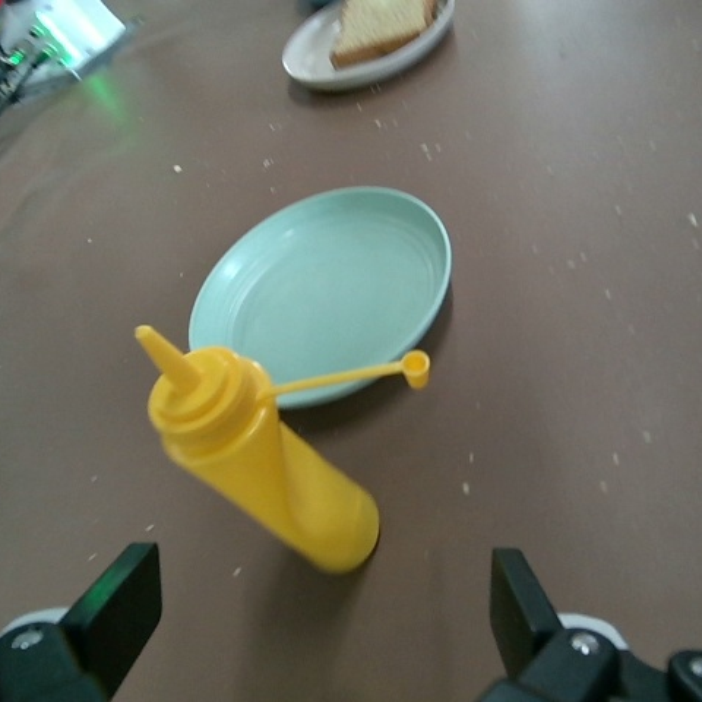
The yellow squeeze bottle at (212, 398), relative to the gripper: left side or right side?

left

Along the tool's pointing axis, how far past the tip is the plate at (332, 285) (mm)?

268

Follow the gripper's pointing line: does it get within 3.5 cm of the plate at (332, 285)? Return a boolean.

false

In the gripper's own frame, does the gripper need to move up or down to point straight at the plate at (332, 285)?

up

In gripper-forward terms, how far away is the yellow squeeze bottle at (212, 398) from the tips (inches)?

1.3

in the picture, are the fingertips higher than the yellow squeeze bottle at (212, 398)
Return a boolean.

false

